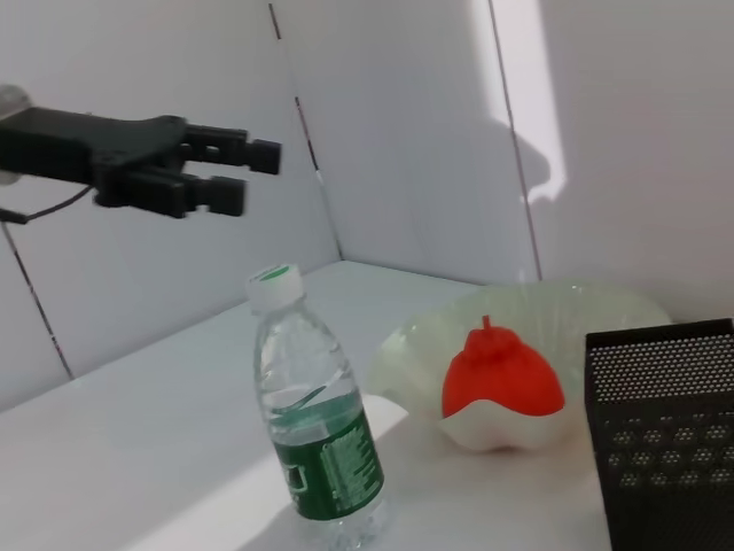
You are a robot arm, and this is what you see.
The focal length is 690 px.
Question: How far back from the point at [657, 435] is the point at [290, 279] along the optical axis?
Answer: 8.2 cm

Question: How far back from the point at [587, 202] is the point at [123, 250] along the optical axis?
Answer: 26.2 cm

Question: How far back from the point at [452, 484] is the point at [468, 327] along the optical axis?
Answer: 13.7 cm

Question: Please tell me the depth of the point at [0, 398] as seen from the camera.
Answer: 83.8 cm

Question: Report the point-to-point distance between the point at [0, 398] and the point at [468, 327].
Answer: 58.7 cm

